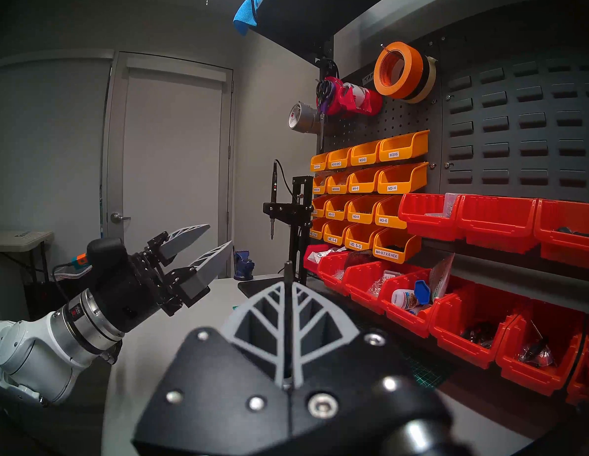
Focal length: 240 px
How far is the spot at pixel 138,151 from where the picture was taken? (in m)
Its depth is about 1.901m.
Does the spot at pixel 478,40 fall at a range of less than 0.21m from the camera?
No.
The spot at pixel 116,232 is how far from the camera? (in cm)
The camera is 191.0cm from the spot at pixel 116,232.
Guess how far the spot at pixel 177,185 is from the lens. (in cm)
209.4cm from the camera.
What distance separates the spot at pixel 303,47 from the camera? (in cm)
The spot at pixel 303,47 sits about 82.0cm away.
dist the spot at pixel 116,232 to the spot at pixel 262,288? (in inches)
Straight line: 72.8in.
